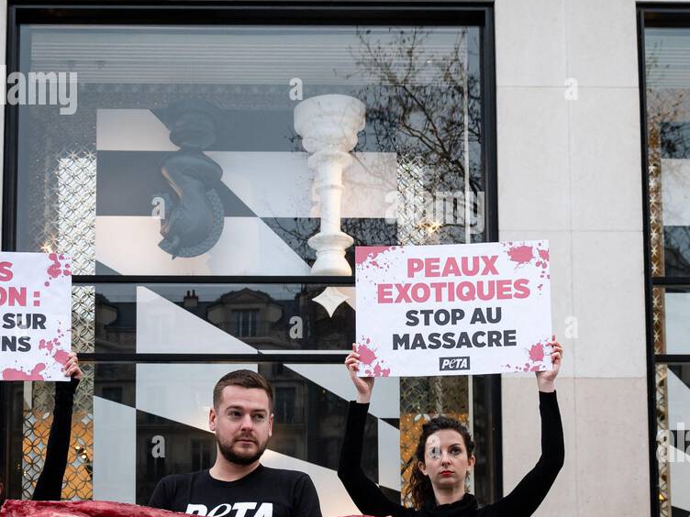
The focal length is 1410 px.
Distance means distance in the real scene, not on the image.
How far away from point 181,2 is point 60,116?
49.4 inches

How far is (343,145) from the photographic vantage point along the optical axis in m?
10.7

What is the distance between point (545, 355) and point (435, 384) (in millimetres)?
2615

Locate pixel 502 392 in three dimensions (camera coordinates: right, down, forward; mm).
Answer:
(1127, 964, 10039)

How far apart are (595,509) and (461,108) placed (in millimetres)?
3158

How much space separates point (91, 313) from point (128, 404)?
73cm

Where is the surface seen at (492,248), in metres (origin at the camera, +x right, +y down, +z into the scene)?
(0.83, -0.05, 7.92)

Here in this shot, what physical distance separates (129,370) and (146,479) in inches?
31.5

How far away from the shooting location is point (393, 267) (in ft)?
26.3

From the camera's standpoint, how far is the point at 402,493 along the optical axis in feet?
32.9

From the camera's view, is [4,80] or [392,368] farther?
[4,80]

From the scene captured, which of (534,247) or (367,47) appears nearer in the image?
(534,247)

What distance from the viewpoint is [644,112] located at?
10559 millimetres

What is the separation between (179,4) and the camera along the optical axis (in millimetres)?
10773

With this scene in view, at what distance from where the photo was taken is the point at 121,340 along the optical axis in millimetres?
10362

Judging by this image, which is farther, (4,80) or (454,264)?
(4,80)

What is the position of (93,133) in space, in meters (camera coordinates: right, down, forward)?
(-1.88, -0.94, 10.67)

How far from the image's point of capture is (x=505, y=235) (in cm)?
1021

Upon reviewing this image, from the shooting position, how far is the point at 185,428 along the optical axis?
10209 millimetres

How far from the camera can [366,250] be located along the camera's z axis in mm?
8024

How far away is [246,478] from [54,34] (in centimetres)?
481
